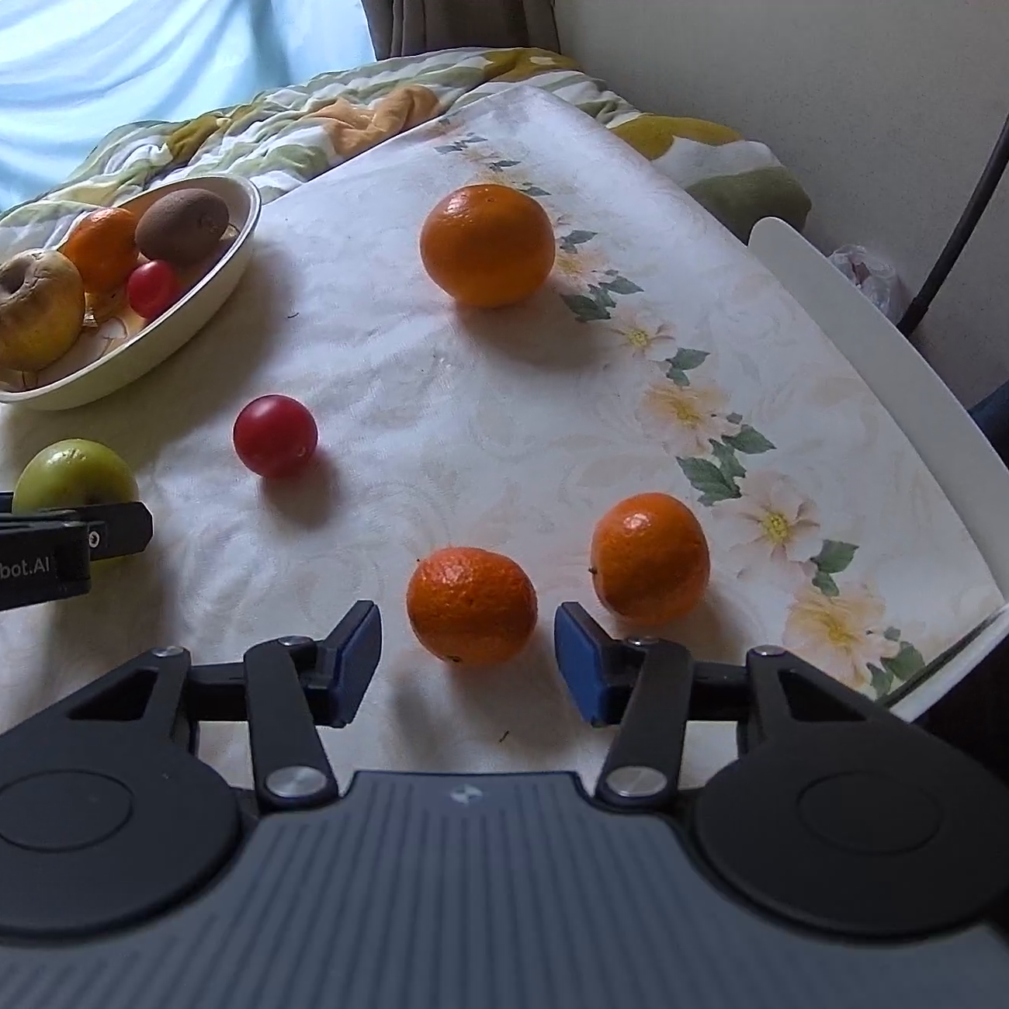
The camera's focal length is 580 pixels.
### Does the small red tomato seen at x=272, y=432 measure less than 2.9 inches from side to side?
Yes

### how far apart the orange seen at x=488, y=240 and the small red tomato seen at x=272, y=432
4.3 inches

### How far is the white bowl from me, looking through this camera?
8.4 inches

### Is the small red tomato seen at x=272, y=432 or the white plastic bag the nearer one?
The small red tomato

